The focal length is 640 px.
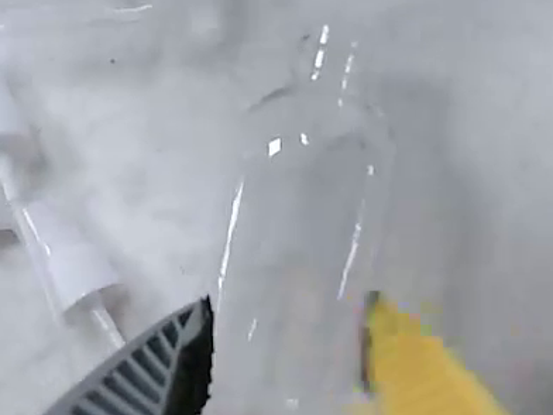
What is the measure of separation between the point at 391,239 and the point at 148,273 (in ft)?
0.28

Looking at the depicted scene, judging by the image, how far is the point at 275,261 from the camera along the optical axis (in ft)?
0.64

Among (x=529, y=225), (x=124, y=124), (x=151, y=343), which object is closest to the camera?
(x=151, y=343)

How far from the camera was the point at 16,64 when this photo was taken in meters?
0.24

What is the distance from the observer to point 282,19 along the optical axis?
195 mm

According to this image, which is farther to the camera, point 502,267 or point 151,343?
point 502,267

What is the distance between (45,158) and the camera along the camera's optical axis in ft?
0.77

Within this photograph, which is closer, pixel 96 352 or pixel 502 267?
pixel 502 267

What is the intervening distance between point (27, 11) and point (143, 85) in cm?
6.2

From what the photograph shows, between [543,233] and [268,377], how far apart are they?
90 millimetres

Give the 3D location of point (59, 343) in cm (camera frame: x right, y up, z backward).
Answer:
(-7.9, -5.0, -23.2)

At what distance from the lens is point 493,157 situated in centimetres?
17.0

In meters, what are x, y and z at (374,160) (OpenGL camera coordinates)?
(0.028, 0.014, -0.183)

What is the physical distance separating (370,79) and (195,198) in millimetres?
67

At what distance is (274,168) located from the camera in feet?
0.64

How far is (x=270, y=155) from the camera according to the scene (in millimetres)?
196

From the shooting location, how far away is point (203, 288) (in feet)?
0.67

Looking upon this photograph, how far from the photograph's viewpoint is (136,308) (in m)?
0.22

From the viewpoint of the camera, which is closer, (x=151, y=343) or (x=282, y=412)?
(x=151, y=343)

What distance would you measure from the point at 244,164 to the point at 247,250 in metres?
0.03

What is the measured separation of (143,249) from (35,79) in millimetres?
78

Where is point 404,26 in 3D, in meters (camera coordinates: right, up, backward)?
(0.036, 0.051, -0.180)

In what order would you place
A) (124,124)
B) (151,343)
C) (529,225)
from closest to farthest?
(151,343), (529,225), (124,124)
